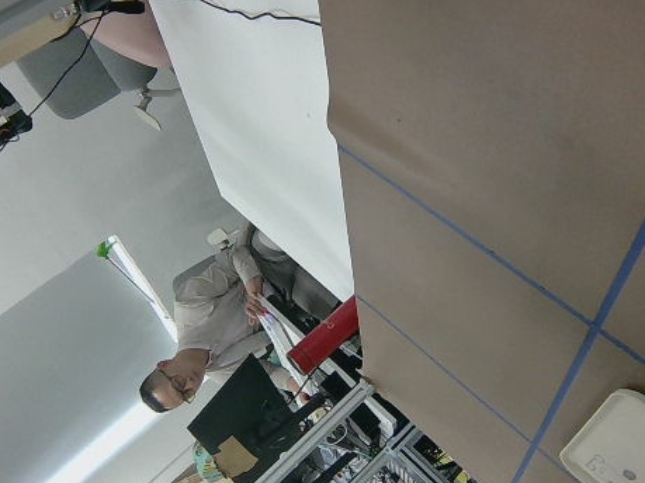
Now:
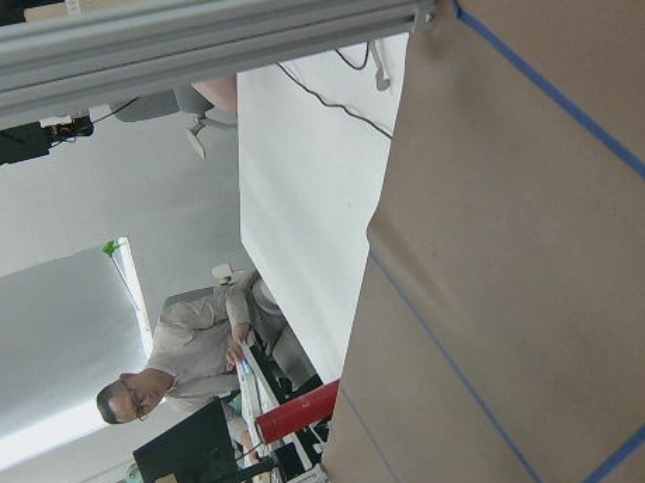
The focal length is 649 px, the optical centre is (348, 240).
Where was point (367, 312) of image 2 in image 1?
[356, 209]
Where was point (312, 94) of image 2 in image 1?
[235, 13]
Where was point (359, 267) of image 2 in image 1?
[334, 170]
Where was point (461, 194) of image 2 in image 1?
[404, 42]
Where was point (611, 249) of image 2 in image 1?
[567, 32]
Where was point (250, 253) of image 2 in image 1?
[237, 207]
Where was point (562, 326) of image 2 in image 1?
[543, 138]
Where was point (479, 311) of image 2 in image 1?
[460, 158]
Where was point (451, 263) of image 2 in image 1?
[418, 121]
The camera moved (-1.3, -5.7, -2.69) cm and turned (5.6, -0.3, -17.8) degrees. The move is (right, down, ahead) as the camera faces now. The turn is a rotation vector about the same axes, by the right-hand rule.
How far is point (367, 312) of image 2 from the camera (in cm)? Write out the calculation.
In image 1: (356, 209)
Lens distortion: small
Without the rotation = (356, 209) rotated by (-5.6, 0.3, 17.8) degrees = (359, 276)
Parallax in y = 276 - 312 = -36 px
Pixels from centre = 276 - 240 = 36 px
Depth = (focal length · move down - pixels from centre · move ahead) / parallax = (649 · (-5.7) - 36 · (-2.69)) / (-36) = (-3699.3 - (-96.84)) / (-36) = -3602.46 / (-36) = 100.1 cm
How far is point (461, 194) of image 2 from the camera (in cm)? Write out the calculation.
In image 1: (404, 42)
Lens distortion: small
Without the rotation = (404, 42) rotated by (-5.6, 0.3, 17.8) degrees = (453, 135)
Parallax in y = 135 - 194 = -59 px
Pixels from centre = 135 - 240 = -105 px
Depth = (focal length · move down - pixels from centre · move ahead) / parallax = (649 · (-5.7) - (-105) · (-2.69)) / (-59) = (-3699.3 - 282.45) / (-59) = -3981.75 / (-59) = 67.5 cm
